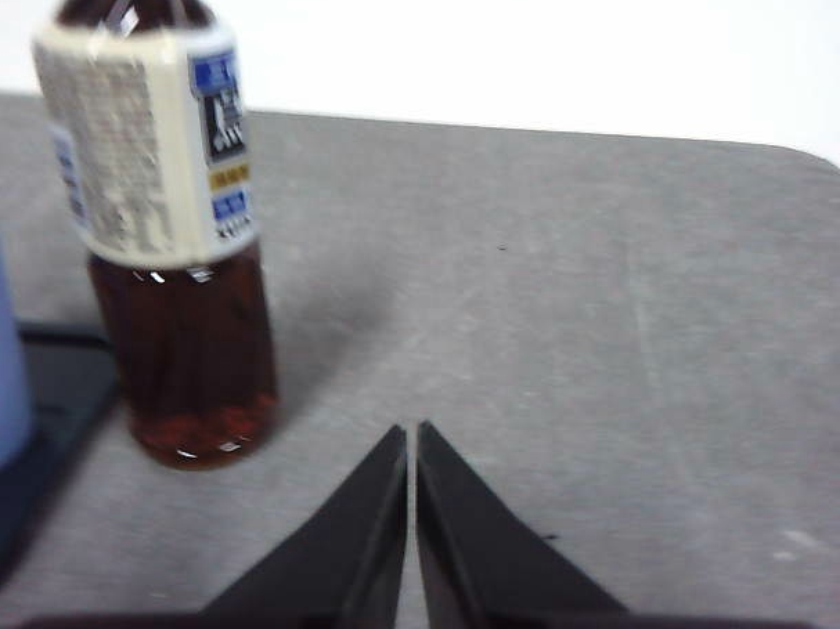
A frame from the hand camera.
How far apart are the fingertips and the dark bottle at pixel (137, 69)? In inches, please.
about 5.1 inches
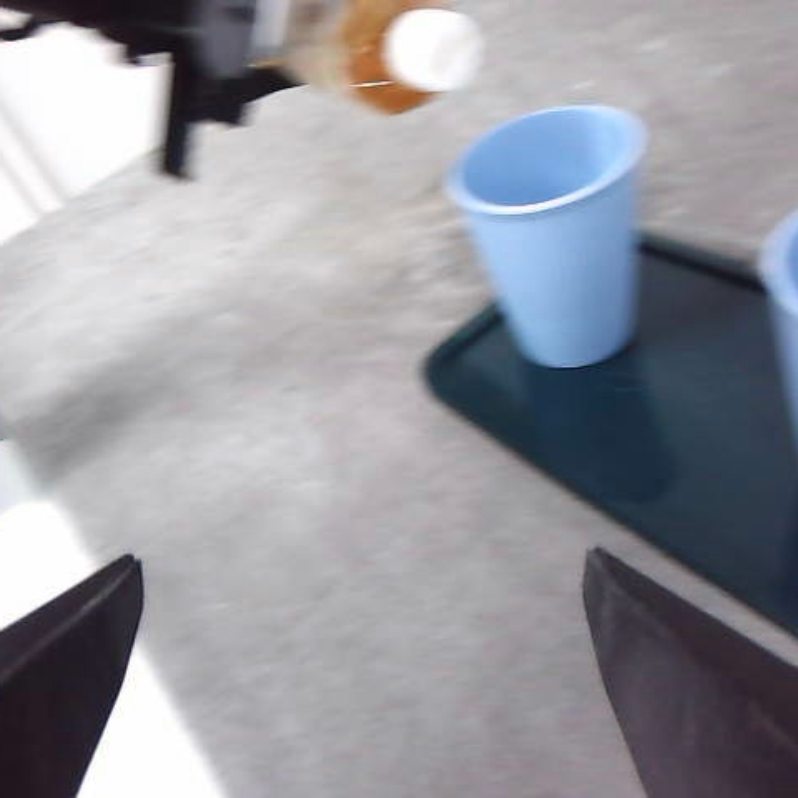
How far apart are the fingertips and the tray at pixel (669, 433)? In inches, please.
about 10.1 inches
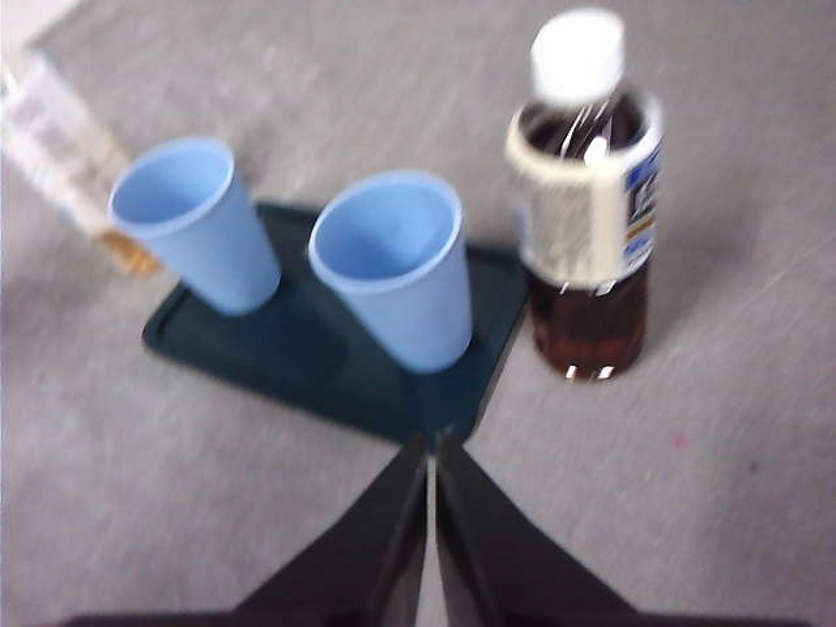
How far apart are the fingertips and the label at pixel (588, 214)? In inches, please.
about 5.5 inches
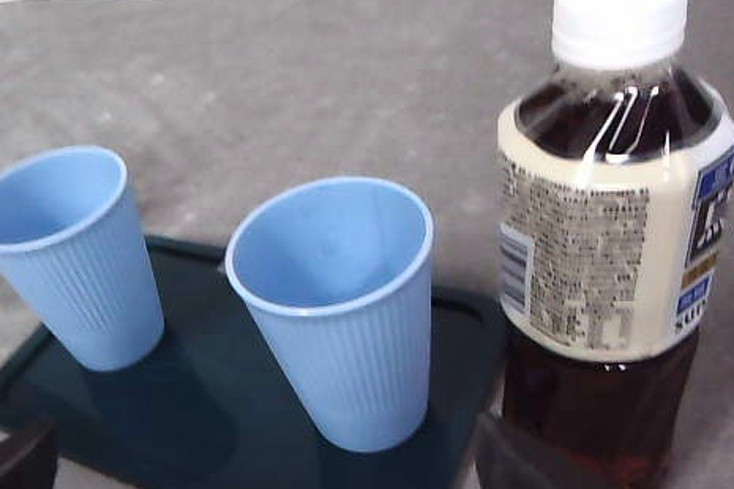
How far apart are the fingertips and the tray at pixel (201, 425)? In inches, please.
about 9.7 inches
